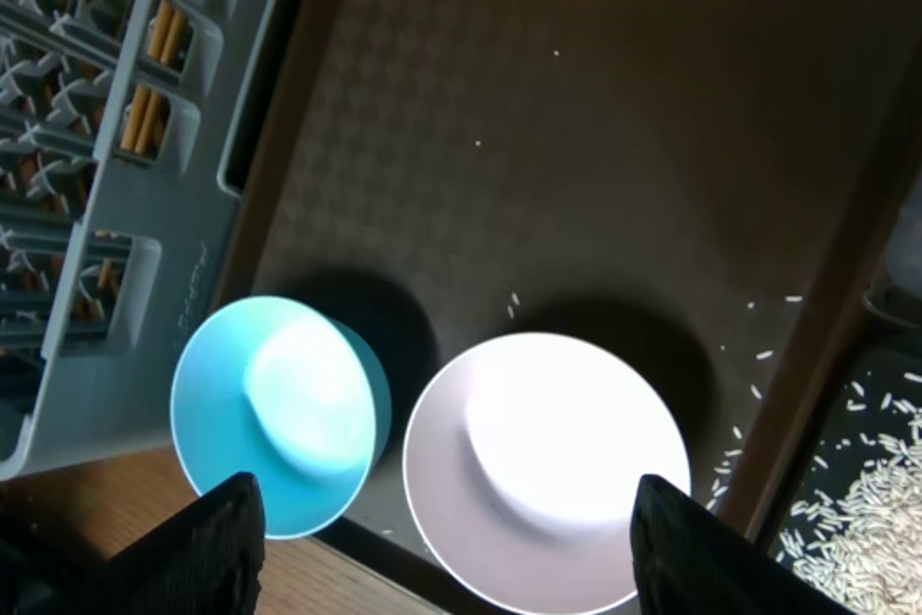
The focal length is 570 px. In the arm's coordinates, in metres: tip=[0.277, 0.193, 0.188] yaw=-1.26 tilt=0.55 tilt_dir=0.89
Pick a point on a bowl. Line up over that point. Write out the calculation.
Bowl: pixel (542, 429)
Going straight down, the gripper lands at: (567, 398)
Error right in the picture ~ -0.012 m
Error up in the picture ~ -0.015 m
Picture right, in the arm's axes = (cos(yaw), sin(yaw)) = (cos(-1.26), sin(-1.26)) = (0.306, -0.952)
Picture up, in the arm's axes = (-sin(yaw), cos(yaw)) = (0.952, 0.306)
Move = error right * picture right + error up * picture up = -0.012 * (0.306, -0.952) + (-0.015) * (0.952, 0.306) = (-0.018, 0.007) m
Target = tip + move = (0.277, 0.193) + (-0.018, 0.007) = (0.259, 0.200) m
Length of the move = sqrt((-0.018)**2 + 0.007**2) = 0.019 m
Lined up before the move (within 0.02 m)? 0.019 < 0.02, so yes
